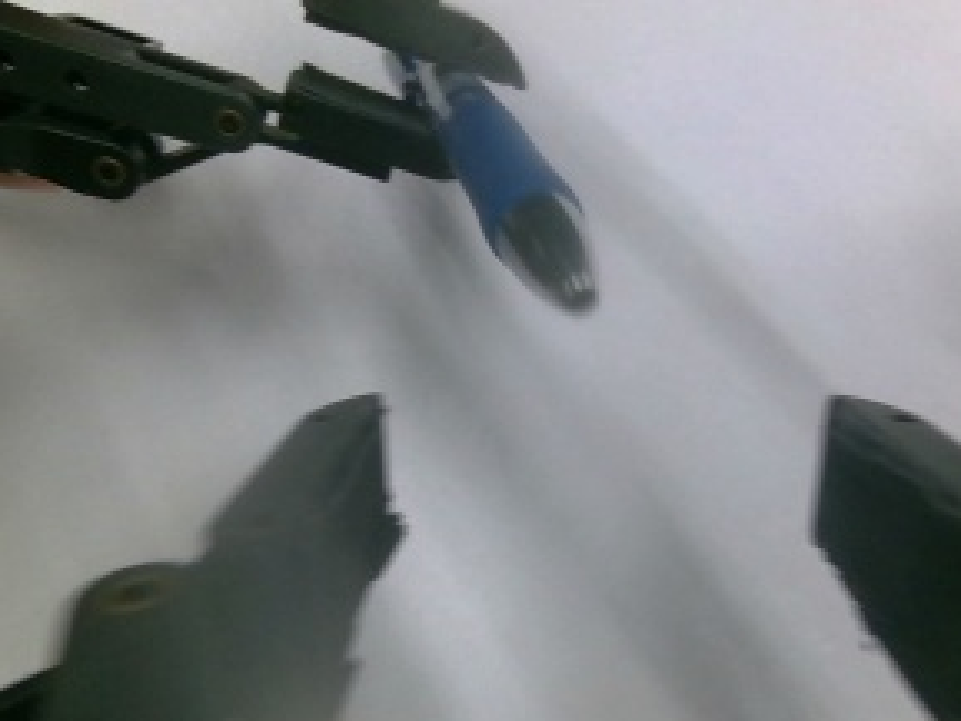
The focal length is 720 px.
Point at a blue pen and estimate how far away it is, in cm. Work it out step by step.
Pixel: (520, 194)
Opposite edges: (469, 194), (541, 153)
Span in the image = sqrt((541 - 469)^2 + (194 - 153)^2) = 83 px
Physical span: about 1.5 cm
Distance = focal length * physical span / span in the image = 720 * 1.5 / 83 = 13.0 cm
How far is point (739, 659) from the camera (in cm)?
14.1
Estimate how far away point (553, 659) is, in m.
0.144
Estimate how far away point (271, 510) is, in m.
0.073
